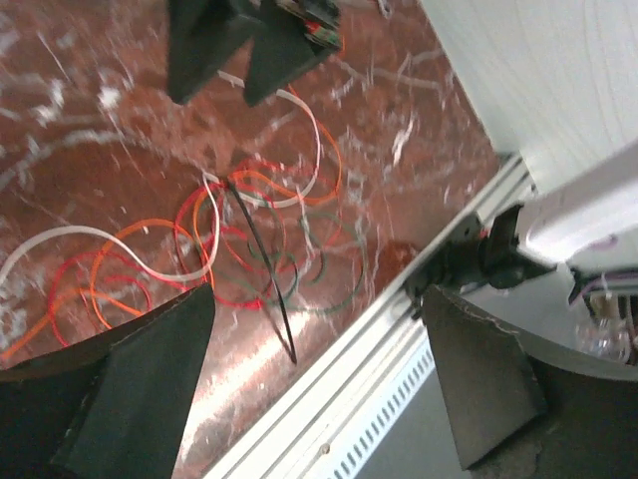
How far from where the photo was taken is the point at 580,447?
0.058 meters

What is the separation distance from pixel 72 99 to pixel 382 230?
0.354 metres

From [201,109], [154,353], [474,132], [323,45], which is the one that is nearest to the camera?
[154,353]

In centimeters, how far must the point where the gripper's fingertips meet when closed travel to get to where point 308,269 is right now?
28.2

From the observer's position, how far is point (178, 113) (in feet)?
1.239

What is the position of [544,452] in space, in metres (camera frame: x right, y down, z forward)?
(0.038, 0.036, 0.065)

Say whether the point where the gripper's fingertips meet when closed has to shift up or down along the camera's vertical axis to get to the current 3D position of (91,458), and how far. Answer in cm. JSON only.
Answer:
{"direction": "down", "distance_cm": 2.0}

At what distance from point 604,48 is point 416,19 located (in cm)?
27.2

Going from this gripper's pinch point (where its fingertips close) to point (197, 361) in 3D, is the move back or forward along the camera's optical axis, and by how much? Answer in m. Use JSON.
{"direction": "back", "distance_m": 0.029}

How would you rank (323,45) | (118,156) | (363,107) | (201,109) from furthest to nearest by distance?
(363,107)
(201,109)
(118,156)
(323,45)

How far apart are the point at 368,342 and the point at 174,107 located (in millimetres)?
329

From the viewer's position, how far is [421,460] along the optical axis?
0.472m

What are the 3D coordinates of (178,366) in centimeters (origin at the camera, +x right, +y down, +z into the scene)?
(-3.7, 3.3, 10.2)

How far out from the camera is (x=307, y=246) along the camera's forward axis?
43.5 centimetres

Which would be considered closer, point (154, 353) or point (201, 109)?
point (154, 353)

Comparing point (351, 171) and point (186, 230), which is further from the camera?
point (351, 171)

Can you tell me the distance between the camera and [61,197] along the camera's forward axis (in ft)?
1.028

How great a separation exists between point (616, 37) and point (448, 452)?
2.176 ft

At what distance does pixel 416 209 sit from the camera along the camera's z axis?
0.541 meters

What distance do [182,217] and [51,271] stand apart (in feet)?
0.371

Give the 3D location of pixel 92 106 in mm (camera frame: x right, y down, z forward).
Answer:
(-198, -117, 336)

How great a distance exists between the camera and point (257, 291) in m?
0.394

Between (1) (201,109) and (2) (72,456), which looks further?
(1) (201,109)

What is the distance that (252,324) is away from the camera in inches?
15.21

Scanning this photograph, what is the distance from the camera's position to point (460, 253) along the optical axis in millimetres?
511

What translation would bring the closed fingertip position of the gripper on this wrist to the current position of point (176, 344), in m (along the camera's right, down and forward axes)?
(-0.031, 0.009, -0.049)

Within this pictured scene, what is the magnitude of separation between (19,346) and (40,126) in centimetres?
17.3
